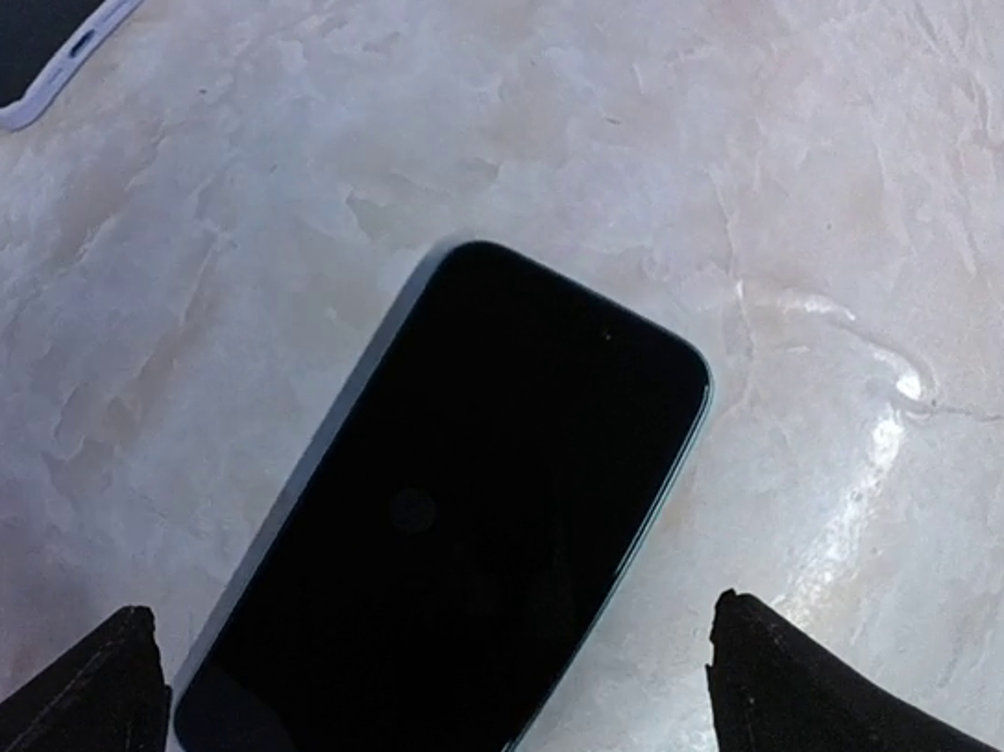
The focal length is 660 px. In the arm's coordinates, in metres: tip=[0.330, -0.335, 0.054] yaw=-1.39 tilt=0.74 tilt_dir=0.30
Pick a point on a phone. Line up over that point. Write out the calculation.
Phone: at (459, 534)
Going straight down, the gripper lands at: (454, 608)
Error right in the picture ≈ 0.002 m
Error up in the picture ≈ 0.016 m
Picture right, in the arm's axes = (cos(yaw), sin(yaw)) = (cos(-1.39), sin(-1.39)) = (0.180, -0.984)
Picture up, in the arm's axes = (-sin(yaw), cos(yaw)) = (0.984, 0.180)
Move = error right * picture right + error up * picture up = 0.002 * (0.180, -0.984) + 0.016 * (0.984, 0.180) = (0.016, 0.001) m
Goal = tip + move = (0.330, -0.335) + (0.016, 0.001) = (0.346, -0.334) m
Distance to move = sqrt(0.016^2 + 0.001^2) = 0.016 m
Already lined up (within 0.02 m)? 0.016 < 0.02, so yes
